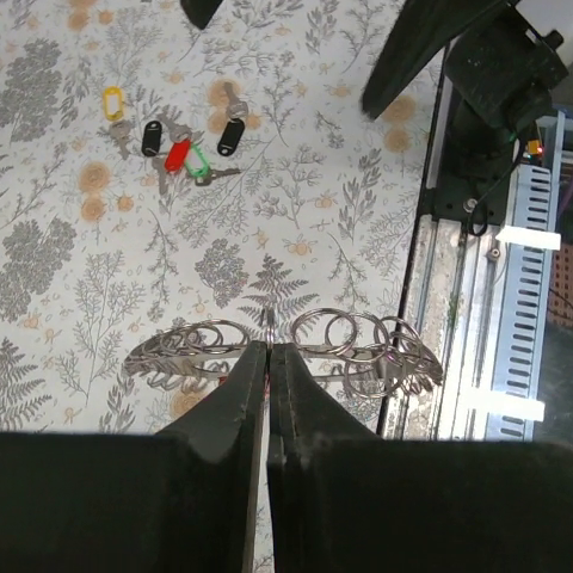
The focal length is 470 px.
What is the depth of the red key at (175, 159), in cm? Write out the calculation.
True size ≈ 4.3 cm
Edges: (170, 172), (184, 139)
Apparent size = sqrt((184 - 170)^2 + (172 - 139)^2) = 36 px
Distance from the camera = focal length * true size / apparent size = 470 * 4.3 / 36 = 56.1 cm
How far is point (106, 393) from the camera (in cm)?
47.1
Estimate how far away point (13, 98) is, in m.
0.59
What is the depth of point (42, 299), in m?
0.51
